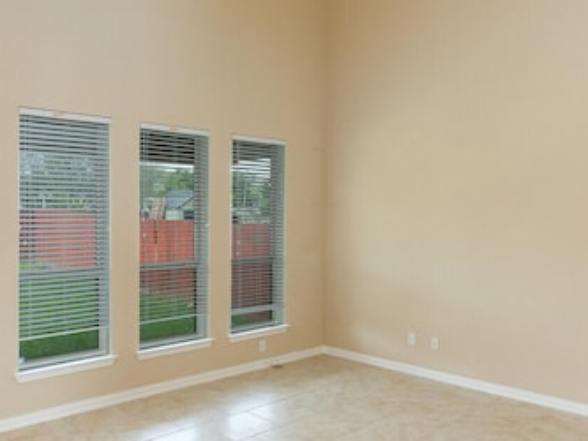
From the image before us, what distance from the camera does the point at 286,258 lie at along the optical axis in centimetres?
630

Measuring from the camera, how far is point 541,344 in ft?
16.3

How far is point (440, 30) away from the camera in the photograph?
553cm

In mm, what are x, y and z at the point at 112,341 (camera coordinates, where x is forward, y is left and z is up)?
(4940, 1506, -995)

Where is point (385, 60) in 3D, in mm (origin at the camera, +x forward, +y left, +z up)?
(5996, -949, 1654)

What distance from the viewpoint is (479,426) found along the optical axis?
14.8ft

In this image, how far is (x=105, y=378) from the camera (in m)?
4.89

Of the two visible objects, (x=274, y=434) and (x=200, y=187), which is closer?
(x=274, y=434)

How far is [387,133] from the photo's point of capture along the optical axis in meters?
6.01

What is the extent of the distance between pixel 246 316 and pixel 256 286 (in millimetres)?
324

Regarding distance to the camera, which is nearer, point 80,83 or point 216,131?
point 80,83

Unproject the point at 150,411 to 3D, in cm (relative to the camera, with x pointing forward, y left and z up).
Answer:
(477, 114, -152)

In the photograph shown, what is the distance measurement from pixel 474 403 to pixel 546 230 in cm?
157

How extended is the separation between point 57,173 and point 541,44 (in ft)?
13.5

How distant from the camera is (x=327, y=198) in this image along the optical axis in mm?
6650

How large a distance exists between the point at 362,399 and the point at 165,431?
1692 mm

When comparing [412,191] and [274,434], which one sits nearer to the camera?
[274,434]

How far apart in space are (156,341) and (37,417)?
1.14 metres

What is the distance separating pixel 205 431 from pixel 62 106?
8.84 ft

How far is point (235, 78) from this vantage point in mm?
5700

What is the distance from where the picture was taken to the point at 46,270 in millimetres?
4629
